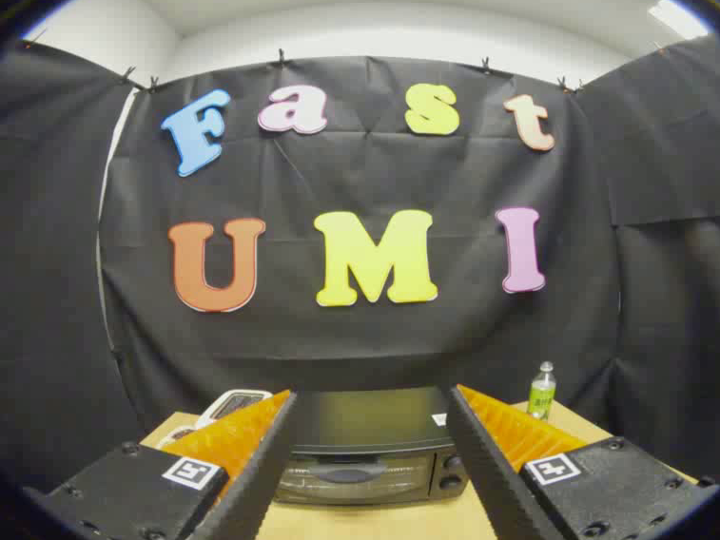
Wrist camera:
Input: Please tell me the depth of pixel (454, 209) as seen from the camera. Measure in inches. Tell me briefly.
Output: Looking through the camera, pixel (454, 209) is about 39.3 inches away.
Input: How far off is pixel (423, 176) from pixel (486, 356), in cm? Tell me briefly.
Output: The 3D distance between pixel (486, 356) and pixel (423, 176) comes to 71.8 centimeters.
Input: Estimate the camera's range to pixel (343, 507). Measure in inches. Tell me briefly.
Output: From where the picture was taken, pixel (343, 507) is about 15.4 inches away.
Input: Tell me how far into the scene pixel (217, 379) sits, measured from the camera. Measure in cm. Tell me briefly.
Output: Pixel (217, 379) is at a depth of 84.1 centimeters.
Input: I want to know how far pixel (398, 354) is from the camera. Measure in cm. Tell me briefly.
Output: Seen from the camera, pixel (398, 354) lies at a depth of 88.6 centimeters.
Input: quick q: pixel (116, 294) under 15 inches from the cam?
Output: no
